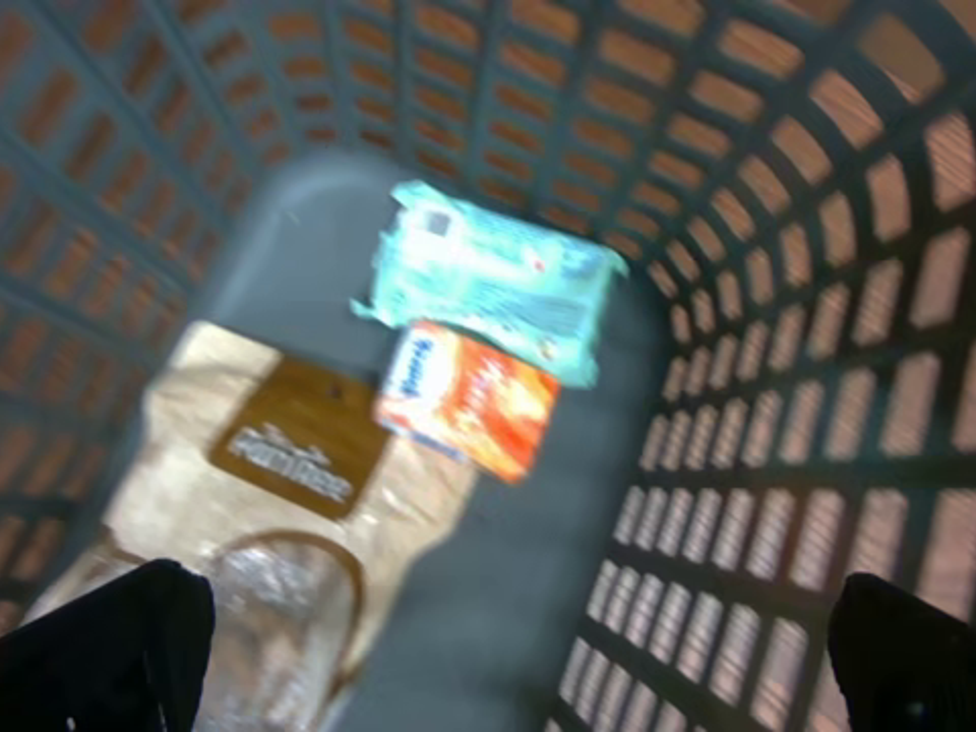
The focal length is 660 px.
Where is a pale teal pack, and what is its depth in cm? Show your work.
Position in the image: (486, 273)
Edge pixels: (381, 246), (600, 323)
Apparent size = sqrt((600 - 381)^2 + (323 - 246)^2) = 232 px
Physical size ≈ 11.6 cm
Depth = focal length * physical size / apparent size = 660 * 11.6 / 232 = 33.0 cm
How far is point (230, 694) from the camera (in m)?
0.281
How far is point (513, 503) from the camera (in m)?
0.325
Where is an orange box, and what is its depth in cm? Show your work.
Position in the image: (464, 397)
Edge pixels: (392, 365), (542, 434)
Apparent size = sqrt((542 - 392)^2 + (434 - 365)^2) = 165 px
Physical size ≈ 7.7 cm
Depth = focal length * physical size / apparent size = 660 * 7.7 / 165 = 30.8 cm
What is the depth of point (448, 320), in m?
0.315
